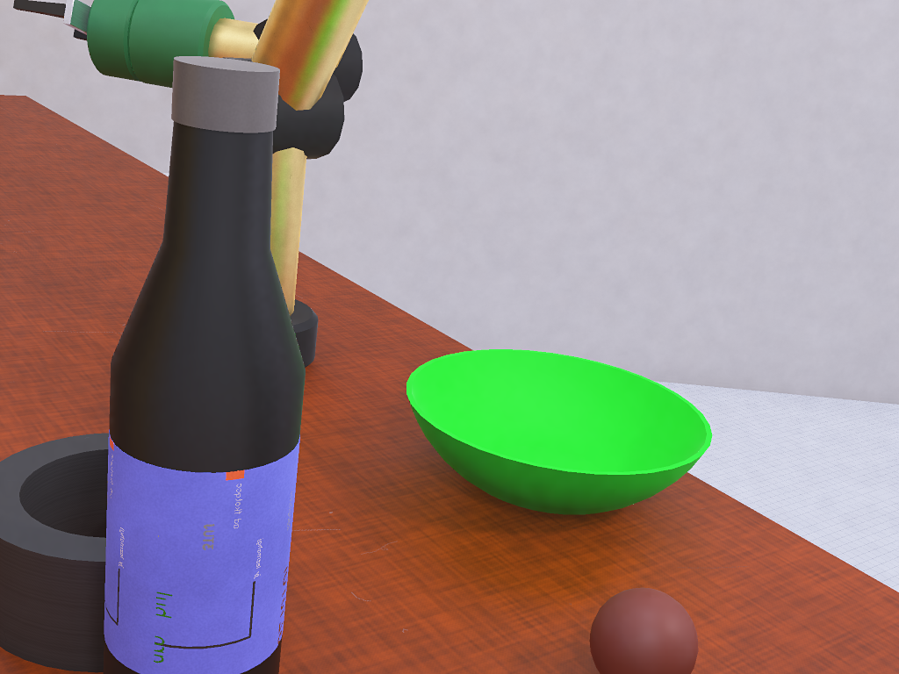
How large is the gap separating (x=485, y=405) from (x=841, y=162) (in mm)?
2803

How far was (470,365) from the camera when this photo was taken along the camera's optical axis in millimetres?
644

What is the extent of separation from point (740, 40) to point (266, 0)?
1335mm

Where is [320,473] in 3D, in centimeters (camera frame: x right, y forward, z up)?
(-7.0, 57.2, -7.4)

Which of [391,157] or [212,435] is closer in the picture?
[212,435]

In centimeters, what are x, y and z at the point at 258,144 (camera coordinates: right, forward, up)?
(-5.5, 30.3, 5.5)

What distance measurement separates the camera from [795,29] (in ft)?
9.842

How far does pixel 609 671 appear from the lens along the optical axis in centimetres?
41.1

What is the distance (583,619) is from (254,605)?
0.607 feet

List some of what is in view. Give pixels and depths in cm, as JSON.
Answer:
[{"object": "bowl", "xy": [556, 428], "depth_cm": 64.6}, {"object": "bottle", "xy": [205, 403], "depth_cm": 30.6}]

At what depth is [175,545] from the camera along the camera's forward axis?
32.1 cm

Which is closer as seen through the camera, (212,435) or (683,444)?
(212,435)

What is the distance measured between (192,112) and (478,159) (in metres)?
2.810

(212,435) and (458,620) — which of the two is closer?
(212,435)

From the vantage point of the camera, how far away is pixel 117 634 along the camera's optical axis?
34.1 cm

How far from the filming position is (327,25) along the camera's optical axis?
0.606m

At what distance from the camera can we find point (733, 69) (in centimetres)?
302.6

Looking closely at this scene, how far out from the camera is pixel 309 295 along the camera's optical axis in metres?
0.868
